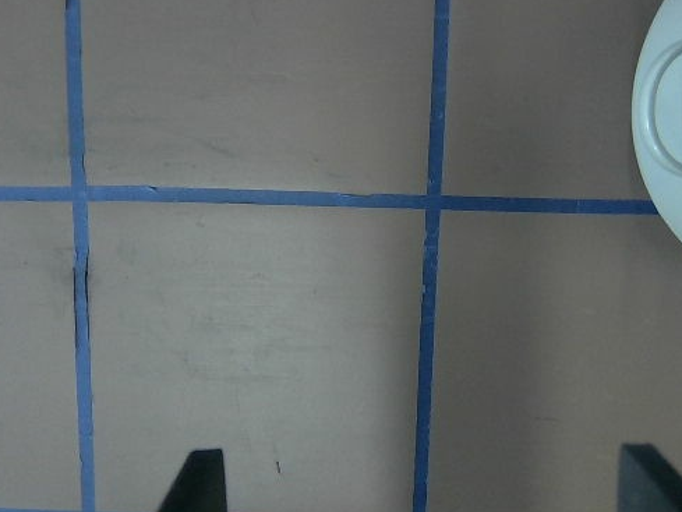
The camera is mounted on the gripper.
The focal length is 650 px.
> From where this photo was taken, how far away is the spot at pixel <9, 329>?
0.460 metres
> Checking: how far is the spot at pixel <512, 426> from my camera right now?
0.456 metres
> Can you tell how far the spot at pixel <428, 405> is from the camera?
0.456 metres
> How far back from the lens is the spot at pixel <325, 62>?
0.417 metres
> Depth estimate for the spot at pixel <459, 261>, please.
0.437 metres
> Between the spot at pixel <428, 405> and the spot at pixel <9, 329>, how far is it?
0.297 metres
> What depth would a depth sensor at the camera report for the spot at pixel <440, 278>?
0.440 metres
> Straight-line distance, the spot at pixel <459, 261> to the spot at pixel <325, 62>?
0.160 metres
